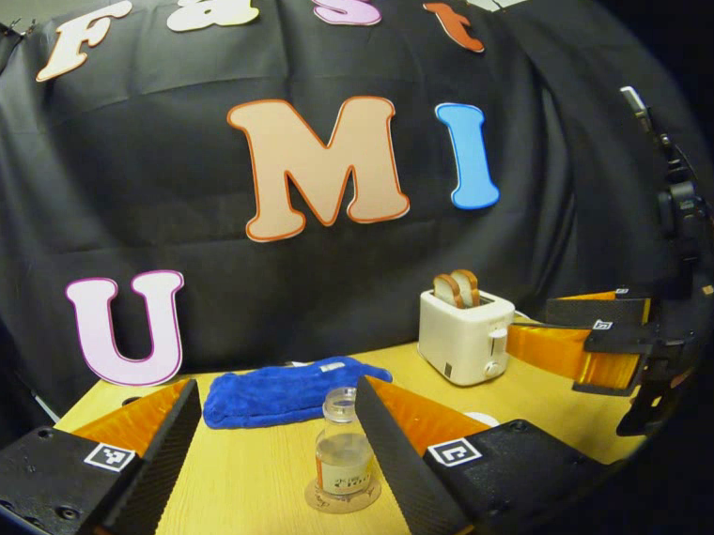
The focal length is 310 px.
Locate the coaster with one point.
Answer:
[324, 502]

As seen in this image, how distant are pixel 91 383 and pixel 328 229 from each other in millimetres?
704

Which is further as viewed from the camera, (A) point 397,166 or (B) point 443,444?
(A) point 397,166

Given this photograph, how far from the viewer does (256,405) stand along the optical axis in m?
0.424

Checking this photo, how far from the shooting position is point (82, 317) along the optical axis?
1.390ft

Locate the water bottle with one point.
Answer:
(345,458)

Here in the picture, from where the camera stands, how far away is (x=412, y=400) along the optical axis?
11.8cm

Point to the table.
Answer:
(249, 519)

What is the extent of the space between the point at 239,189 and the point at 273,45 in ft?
1.402

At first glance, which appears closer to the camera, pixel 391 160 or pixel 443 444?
pixel 443 444

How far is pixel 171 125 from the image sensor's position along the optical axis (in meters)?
0.453

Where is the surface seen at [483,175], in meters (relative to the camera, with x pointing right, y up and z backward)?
(0.337, 0.251, -0.692)

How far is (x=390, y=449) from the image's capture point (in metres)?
0.091

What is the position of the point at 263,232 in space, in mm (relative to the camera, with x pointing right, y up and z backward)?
(-171, 74, -531)

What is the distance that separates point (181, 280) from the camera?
20.20 inches

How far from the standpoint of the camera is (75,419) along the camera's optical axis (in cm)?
29.7

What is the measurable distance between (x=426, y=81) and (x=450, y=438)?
811 mm

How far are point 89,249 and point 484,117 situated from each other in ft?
3.427

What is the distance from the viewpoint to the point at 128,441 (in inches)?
2.44
